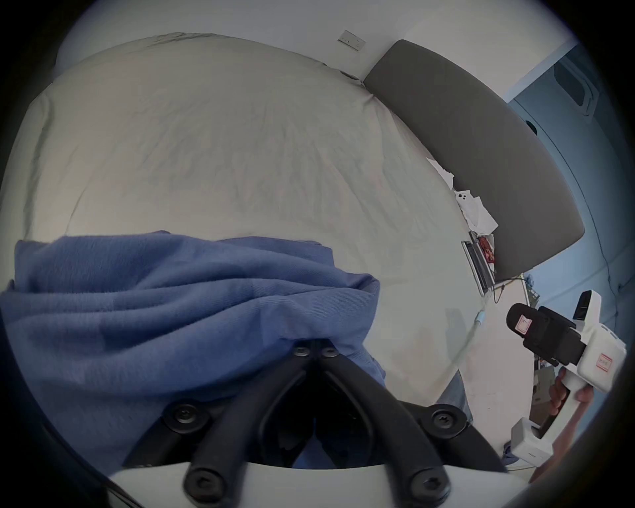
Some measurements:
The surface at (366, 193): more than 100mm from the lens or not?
Yes.

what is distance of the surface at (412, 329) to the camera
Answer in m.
The surface at (412, 329) sits about 0.179m away.

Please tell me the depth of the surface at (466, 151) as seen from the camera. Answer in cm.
I'd say 56.8cm.

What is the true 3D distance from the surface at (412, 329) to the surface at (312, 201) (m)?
Just about 0.171m.

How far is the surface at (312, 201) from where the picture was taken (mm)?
That's 175mm.

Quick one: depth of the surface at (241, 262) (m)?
Depth: 0.105m.

